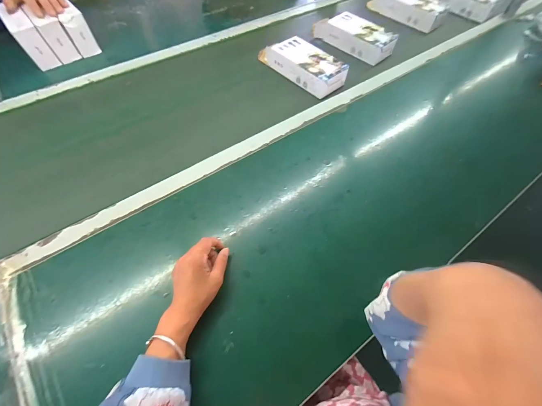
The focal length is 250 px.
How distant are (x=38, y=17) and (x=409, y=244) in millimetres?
1041

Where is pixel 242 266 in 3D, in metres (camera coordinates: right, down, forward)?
(-0.048, 0.107, 0.414)

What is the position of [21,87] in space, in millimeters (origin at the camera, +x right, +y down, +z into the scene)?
(-684, -314, 661)

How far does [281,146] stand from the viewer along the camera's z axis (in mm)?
549

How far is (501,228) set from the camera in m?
1.208

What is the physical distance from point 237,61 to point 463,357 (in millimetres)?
819

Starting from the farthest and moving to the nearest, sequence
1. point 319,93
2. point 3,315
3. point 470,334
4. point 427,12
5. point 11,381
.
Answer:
1. point 427,12
2. point 319,93
3. point 3,315
4. point 11,381
5. point 470,334

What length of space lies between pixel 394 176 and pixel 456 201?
0.426ft

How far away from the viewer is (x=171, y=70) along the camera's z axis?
691mm

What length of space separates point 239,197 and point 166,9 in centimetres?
102.2

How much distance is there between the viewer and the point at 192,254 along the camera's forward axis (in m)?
0.362

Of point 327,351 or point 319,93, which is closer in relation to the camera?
point 327,351

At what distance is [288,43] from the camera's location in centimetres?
67.3

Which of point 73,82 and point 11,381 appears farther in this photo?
point 73,82

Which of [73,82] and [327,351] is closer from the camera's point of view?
[327,351]

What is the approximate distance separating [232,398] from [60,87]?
826 millimetres

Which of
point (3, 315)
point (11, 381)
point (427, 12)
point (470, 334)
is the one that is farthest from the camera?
point (427, 12)

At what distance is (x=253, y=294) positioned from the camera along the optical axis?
0.389m

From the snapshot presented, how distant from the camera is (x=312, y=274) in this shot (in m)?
0.411

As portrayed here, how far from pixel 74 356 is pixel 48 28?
790 millimetres

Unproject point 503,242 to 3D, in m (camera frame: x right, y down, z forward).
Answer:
(1.091, 0.186, 1.177)

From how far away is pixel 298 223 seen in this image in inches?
17.89

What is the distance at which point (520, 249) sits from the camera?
1.111 metres
